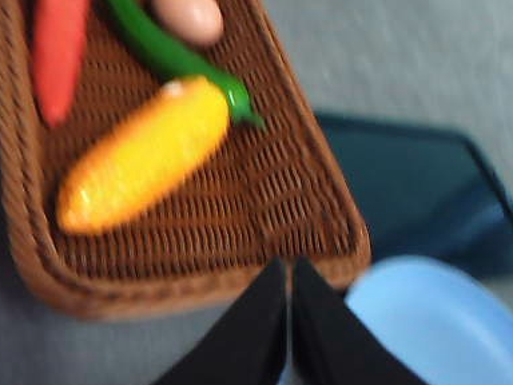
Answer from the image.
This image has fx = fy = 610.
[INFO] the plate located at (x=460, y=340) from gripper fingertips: 14 inches
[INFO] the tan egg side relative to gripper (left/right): Left
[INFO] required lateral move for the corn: Left
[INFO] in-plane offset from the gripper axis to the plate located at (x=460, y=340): Right 5 inches, then down 9 inches
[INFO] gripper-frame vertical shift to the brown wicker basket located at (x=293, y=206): Down 4 inches
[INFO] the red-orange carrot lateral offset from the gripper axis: Left 5 inches
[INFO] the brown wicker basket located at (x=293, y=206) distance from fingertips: 10 inches
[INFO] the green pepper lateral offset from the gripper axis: Left 3 inches
